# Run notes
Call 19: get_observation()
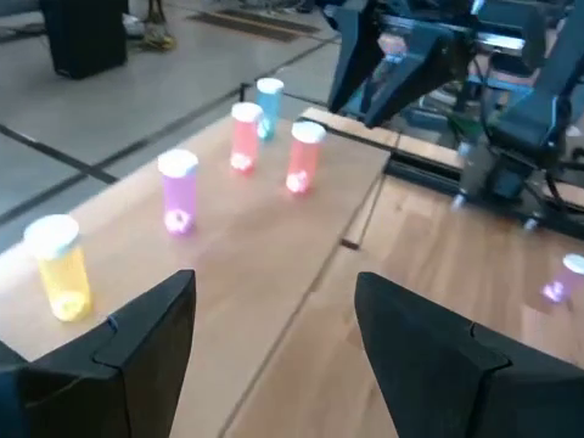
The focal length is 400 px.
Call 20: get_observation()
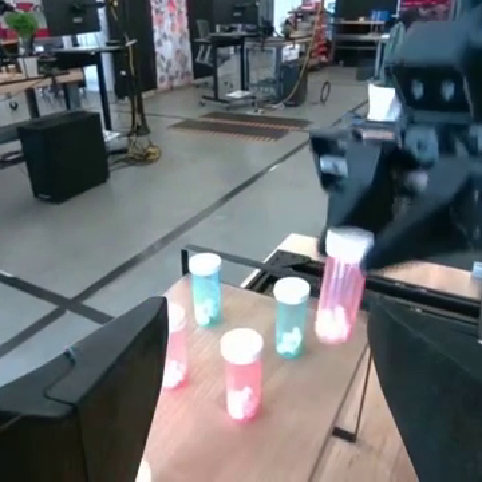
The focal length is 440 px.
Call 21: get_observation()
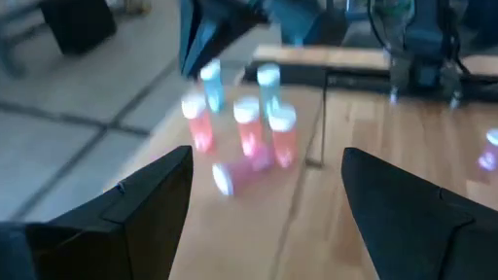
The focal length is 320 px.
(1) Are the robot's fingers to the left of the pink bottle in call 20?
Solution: Yes.
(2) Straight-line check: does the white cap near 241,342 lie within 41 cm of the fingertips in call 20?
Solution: Yes.
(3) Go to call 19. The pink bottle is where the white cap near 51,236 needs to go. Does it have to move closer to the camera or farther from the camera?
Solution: farther
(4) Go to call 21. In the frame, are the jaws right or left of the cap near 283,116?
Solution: left
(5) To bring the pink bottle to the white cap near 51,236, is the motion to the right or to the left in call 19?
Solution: left
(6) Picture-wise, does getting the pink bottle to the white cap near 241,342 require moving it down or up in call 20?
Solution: down
